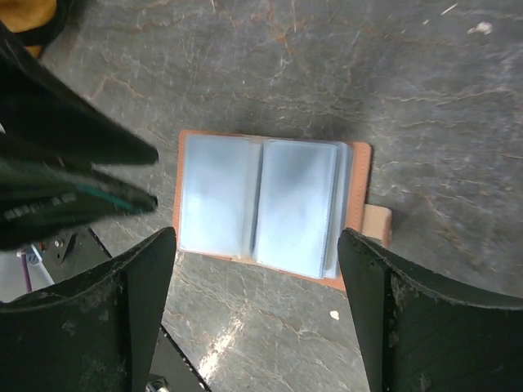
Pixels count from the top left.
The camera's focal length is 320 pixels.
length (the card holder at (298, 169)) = 9.6 centimeters
